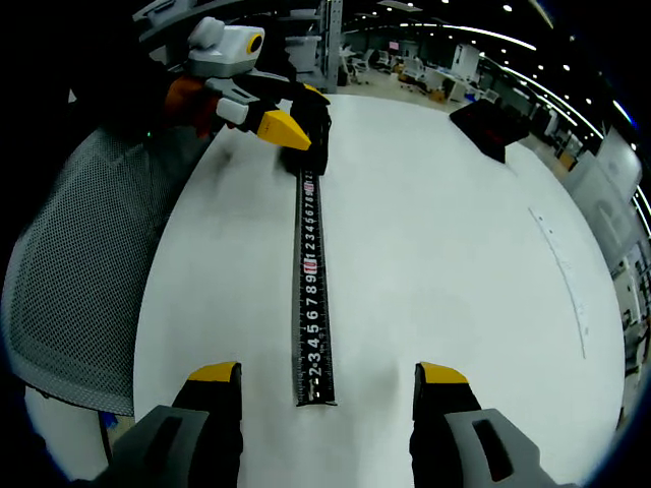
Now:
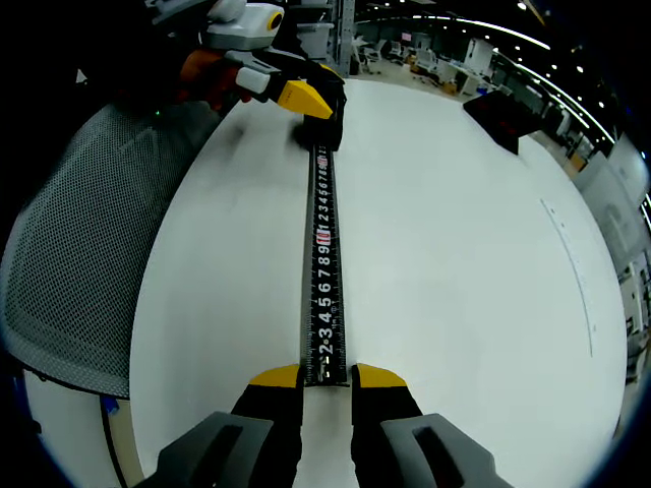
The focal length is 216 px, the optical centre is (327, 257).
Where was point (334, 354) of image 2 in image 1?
[322, 376]
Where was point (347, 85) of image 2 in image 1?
[332, 105]
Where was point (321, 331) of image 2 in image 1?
[311, 356]
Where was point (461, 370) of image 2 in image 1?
hidden
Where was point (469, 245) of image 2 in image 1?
[455, 262]
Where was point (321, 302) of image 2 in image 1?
[310, 329]
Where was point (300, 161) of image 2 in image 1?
[288, 186]
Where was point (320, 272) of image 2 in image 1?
[308, 301]
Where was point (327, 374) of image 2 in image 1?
[317, 394]
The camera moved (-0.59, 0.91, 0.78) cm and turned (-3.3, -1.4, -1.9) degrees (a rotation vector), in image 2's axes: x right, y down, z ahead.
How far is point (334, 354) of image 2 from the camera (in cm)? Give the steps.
In image 1: (322, 376)
Lens distortion: too large to triangulate
Depth: about 11.0 cm
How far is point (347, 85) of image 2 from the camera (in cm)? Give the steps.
In image 1: (332, 105)
Lens distortion: too large to triangulate
Depth: about 39.6 cm
